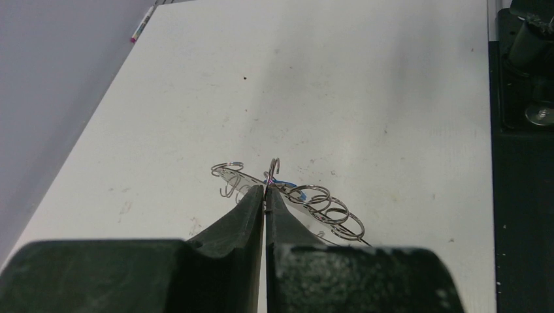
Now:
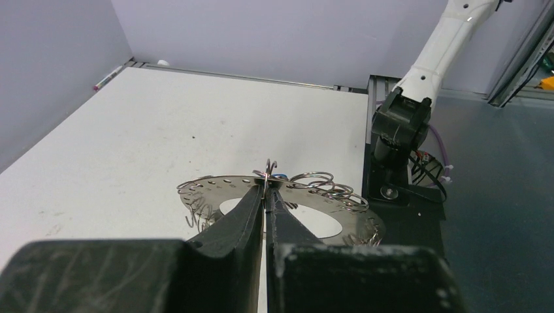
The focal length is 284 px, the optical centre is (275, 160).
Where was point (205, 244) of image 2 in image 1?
on the gripper
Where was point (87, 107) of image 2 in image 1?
[128, 65]
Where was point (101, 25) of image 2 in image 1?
out of view
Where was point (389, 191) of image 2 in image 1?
[542, 113]
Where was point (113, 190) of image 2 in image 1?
[171, 157]
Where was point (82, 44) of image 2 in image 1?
out of view
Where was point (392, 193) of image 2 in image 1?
[547, 117]
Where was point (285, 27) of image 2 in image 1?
out of view
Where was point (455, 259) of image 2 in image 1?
out of view
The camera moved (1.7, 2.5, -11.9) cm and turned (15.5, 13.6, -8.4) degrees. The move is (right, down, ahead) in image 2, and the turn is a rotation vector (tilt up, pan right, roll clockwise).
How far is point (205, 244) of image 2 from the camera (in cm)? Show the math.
Match in image 1: it moves with the camera, so can't triangulate
Depth ≈ 7.3 cm
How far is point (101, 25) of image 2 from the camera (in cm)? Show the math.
Match in image 1: out of view, so can't triangulate
Depth ≈ 77.7 cm
